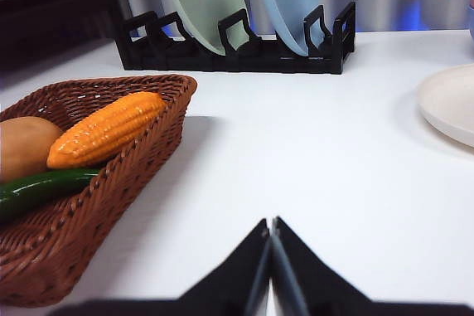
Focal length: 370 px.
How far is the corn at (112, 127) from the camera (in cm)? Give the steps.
True size ~ 12.3 cm
Opposite edges: (49, 167), (161, 98)
Size in the image = sqrt((161 - 49)**2 + (167 - 98)**2) = 132 px
Depth = focal length * true size / size in the image = 370 * 12.3 / 132 = 34.5 cm
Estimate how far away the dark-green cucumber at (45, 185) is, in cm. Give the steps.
True size ~ 2.4 cm
Opposite edges: (41, 173), (51, 201)
Size in the image = sqrt((51 - 41)**2 + (201 - 173)**2) = 30 px
Depth = focal length * true size / size in the image = 370 * 2.4 / 30 = 29.6 cm
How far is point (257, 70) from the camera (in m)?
0.590
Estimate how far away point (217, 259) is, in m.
0.262
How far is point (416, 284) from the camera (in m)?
0.228
